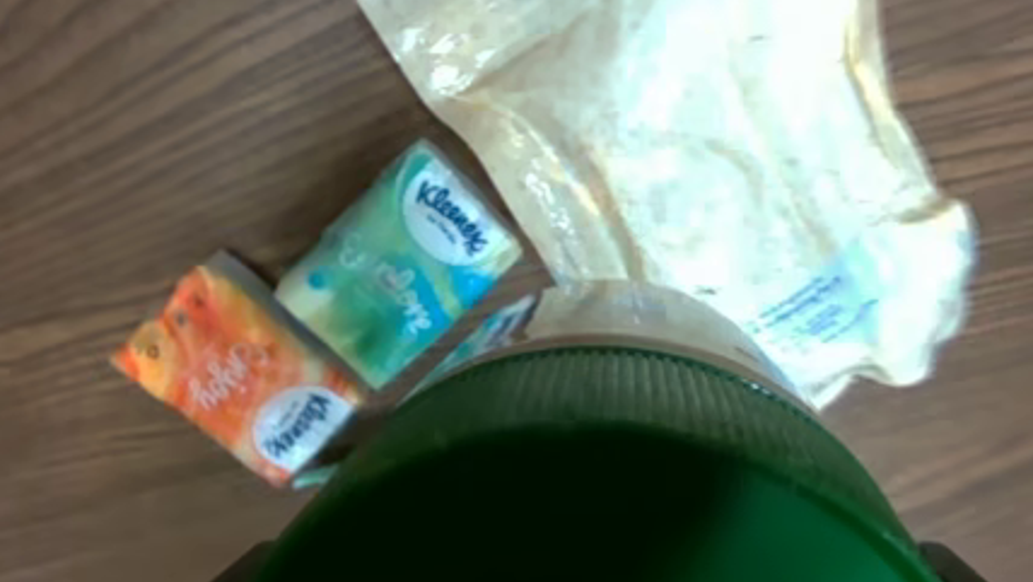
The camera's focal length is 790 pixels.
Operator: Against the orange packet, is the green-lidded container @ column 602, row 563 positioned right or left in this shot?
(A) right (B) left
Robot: A
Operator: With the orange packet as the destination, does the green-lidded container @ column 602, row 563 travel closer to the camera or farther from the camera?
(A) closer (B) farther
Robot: B
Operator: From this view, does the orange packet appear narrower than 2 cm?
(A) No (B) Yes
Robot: A
